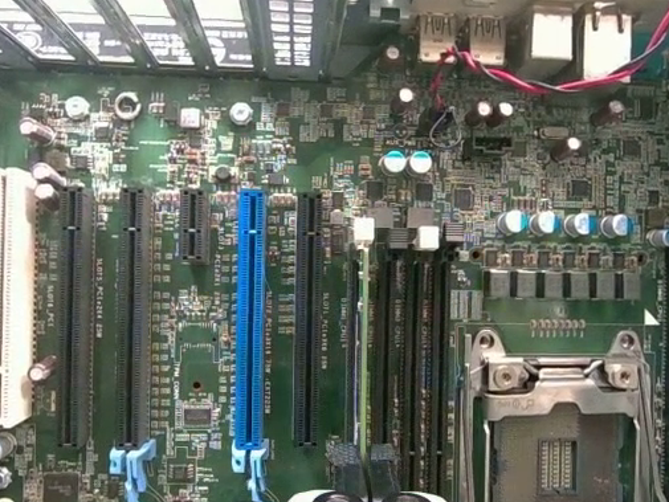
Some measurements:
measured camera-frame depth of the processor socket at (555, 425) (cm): 19
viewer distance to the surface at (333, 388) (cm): 19
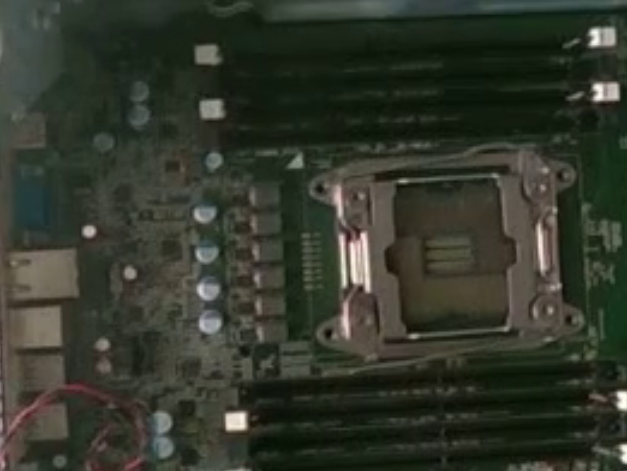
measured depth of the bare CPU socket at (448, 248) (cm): 36
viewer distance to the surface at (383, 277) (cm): 36
